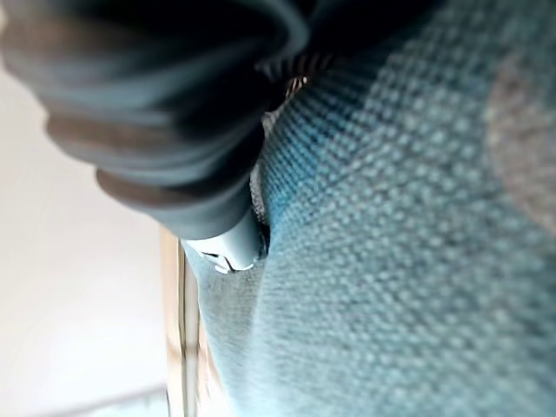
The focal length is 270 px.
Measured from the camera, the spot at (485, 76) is five centimetres away.
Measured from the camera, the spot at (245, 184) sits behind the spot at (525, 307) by three centimetres.
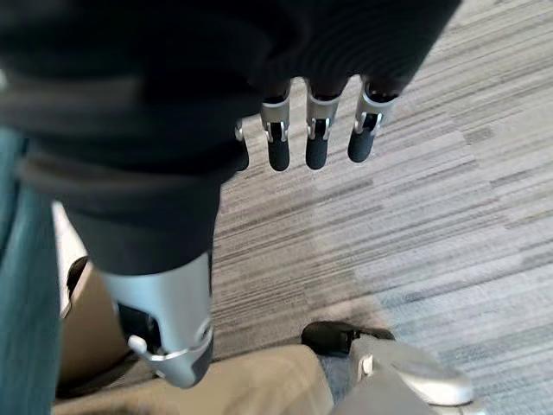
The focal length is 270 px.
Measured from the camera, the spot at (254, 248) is seventy centimetres away.
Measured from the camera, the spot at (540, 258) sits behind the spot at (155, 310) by forty-five centimetres.
